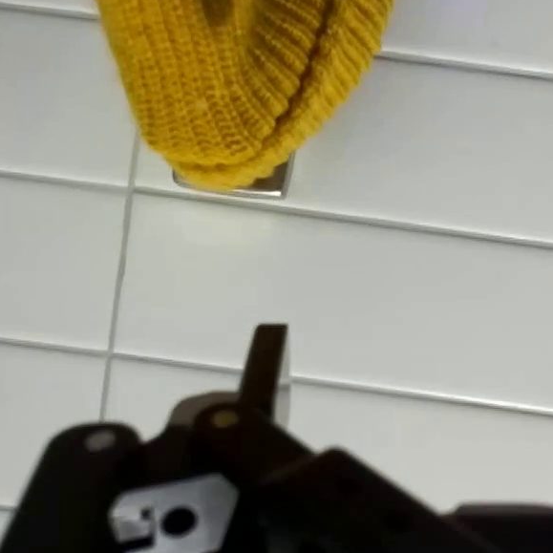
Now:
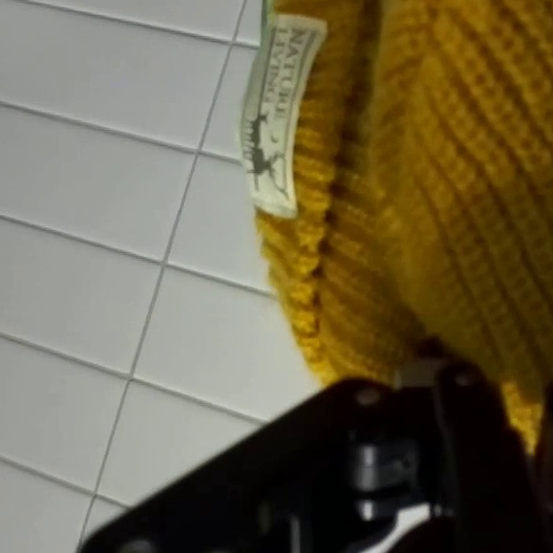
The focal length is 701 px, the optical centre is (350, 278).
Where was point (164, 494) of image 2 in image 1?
on the gripper
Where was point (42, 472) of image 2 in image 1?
out of view
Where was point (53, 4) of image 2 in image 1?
out of view
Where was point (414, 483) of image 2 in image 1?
on the gripper
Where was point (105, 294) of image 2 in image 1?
out of view
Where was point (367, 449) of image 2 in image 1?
on the gripper
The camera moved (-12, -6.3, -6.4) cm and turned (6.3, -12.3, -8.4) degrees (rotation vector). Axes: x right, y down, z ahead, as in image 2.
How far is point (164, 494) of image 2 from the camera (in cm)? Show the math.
Same point in image 1: it moves with the camera, so can't triangulate
Depth ≈ 9.5 cm
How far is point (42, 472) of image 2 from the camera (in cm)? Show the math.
Same point in image 1: out of view, so can't triangulate
Depth ≈ 45.2 cm
